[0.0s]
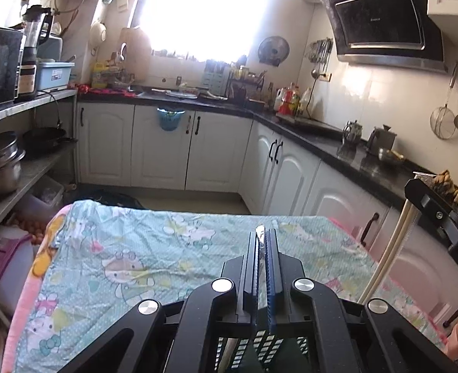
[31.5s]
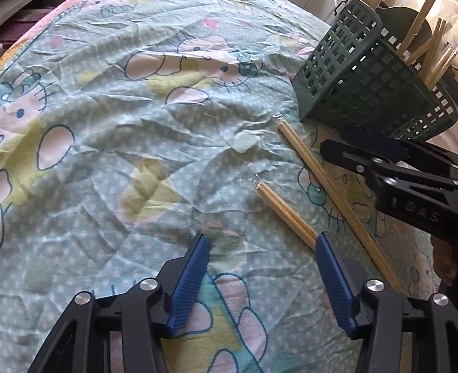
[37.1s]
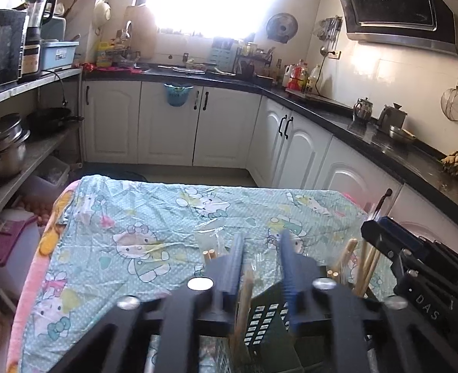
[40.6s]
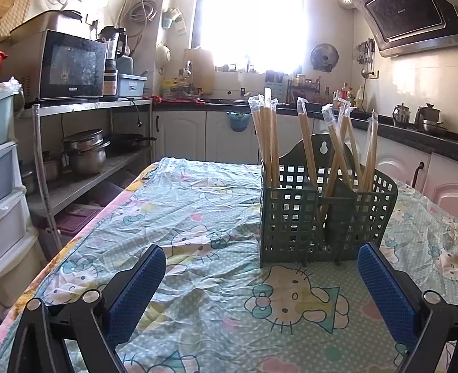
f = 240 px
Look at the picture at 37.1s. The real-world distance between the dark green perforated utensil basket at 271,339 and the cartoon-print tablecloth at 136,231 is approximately 299mm.
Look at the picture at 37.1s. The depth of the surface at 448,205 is 375mm.
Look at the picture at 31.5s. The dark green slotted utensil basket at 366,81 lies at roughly 163mm from the camera.
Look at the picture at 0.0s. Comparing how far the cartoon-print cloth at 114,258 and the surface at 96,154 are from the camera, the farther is the surface at 96,154.
